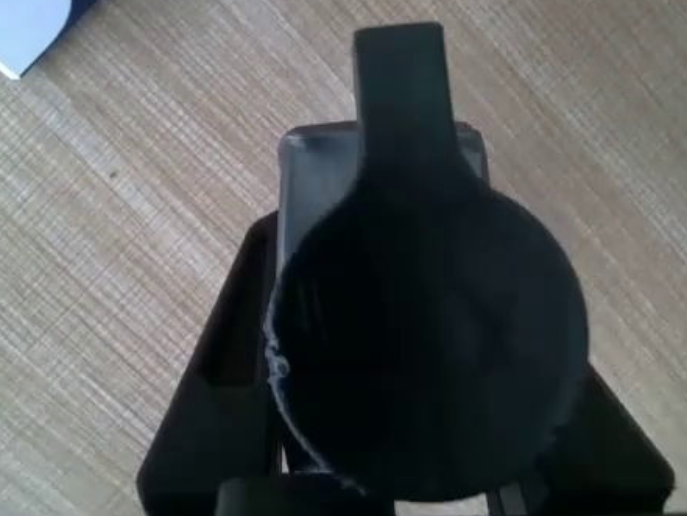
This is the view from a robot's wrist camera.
| depth diff the surface at (627, 242) - the surface at (150, 80) | 1.3in |
| d(the surface at (217, 247), the surface at (627, 242)) | 6.0in |
| the surface at (550, 44) distance from lens | 7.3in |
| depth reading for the surface at (296, 39) | 6.8in |
| point-to-point distance the surface at (296, 39)–the surface at (39, 427) | 6.3in |
| range the surface at (584, 14) to the surface at (550, 44) | 0.7in |
| camera range to the surface at (39, 427) | 6.7in |
| distance camera to the surface at (584, 14) | 7.4in |
